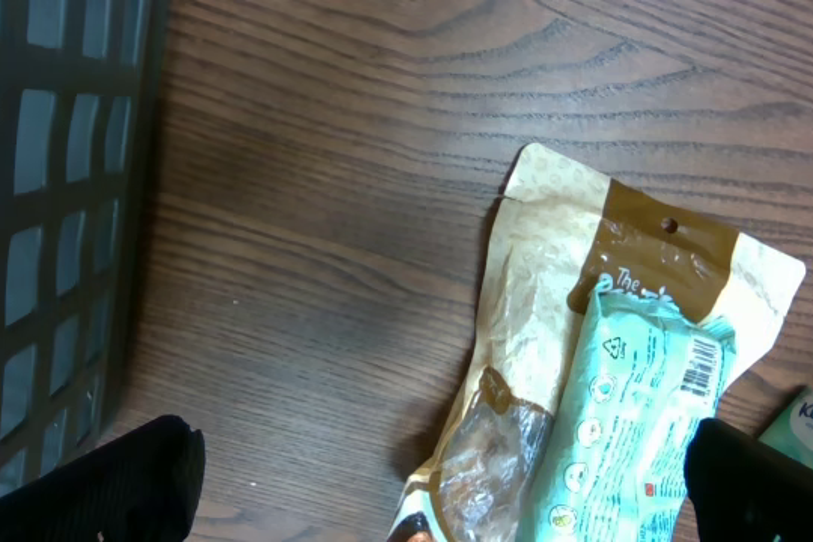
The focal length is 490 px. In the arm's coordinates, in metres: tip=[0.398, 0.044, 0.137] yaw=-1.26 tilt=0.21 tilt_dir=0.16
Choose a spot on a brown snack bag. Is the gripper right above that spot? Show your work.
Brown snack bag: at (584, 235)
Spot straight below the gripper: (417, 268)
Offset right in the image: about 0.073 m
Offset up in the image: about 0.019 m
Image right, in the arm's axes = (cos(yaw), sin(yaw)) = (cos(-1.26), sin(-1.26)) = (0.306, -0.952)
Image up, in the arm's axes = (-sin(yaw), cos(yaw)) = (0.952, 0.306)
Move = offset right * image right + offset up * image up = 0.073 * (0.306, -0.952) + 0.019 * (0.952, 0.306) = (0.040, -0.064) m
Target = tip + move = (0.398, 0.044) + (0.040, -0.064) = (0.438, -0.020) m
Distance to move = sqrt(0.040^2 + (-0.064)^2) = 0.075 m
Lined up (within 0.02 m)? 0.075 >= 0.02, so no
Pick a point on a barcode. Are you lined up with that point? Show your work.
Barcode: at (702, 368)
Spot straight below the gripper: (417, 268)
Offset right in the image: about 0.125 m
Offset up in the image: about -0.036 m
Image right, in the arm's axes = (cos(yaw), sin(yaw)) = (cos(-1.26), sin(-1.26)) = (0.306, -0.952)
Image up, in the arm's axes = (-sin(yaw), cos(yaw)) = (0.952, 0.306)
Move = offset right * image right + offset up * image up = 0.125 * (0.306, -0.952) + (-0.036) * (0.952, 0.306) = (0.004, -0.130) m
Target = tip + move = (0.398, 0.044) + (0.004, -0.130) = (0.402, -0.086) m
Distance to move = sqrt(0.004^2 + (-0.130)^2) = 0.130 m
Lined up (within 0.02 m)? 0.130 >= 0.02, so no
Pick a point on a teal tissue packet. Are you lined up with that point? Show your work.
Teal tissue packet: at (652, 366)
Spot straight below the gripper: (417, 268)
Offset right in the image: about 0.099 m
Offset up in the image: about -0.032 m
Image right, in the arm's axes = (cos(yaw), sin(yaw)) = (cos(-1.26), sin(-1.26)) = (0.306, -0.952)
Image up, in the arm's axes = (-sin(yaw), cos(yaw)) = (0.952, 0.306)
Move = offset right * image right + offset up * image up = 0.099 * (0.306, -0.952) + (-0.032) * (0.952, 0.306) = (0.000, -0.104) m
Target = tip + move = (0.398, 0.044) + (0.000, -0.104) = (0.398, -0.060) m
Distance to move = sqrt(0.000^2 + (-0.104)^2) = 0.104 m
Lined up (within 0.02 m)? 0.104 >= 0.02, so no
